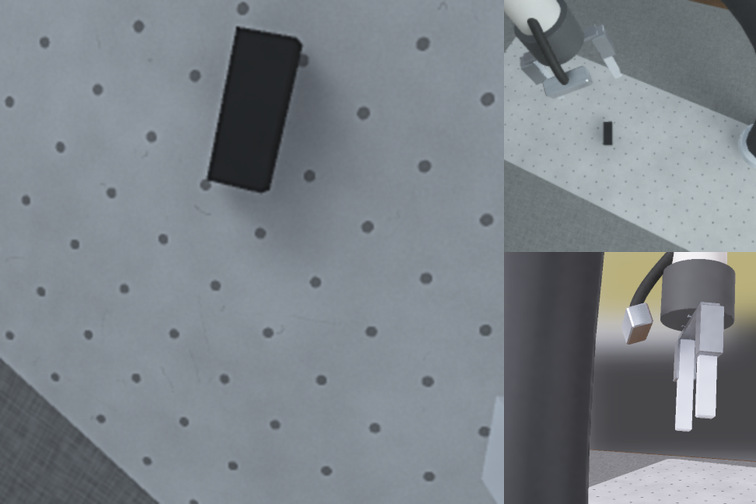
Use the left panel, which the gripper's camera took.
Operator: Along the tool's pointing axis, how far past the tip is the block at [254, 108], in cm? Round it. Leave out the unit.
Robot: 9
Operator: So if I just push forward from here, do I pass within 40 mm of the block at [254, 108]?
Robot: No
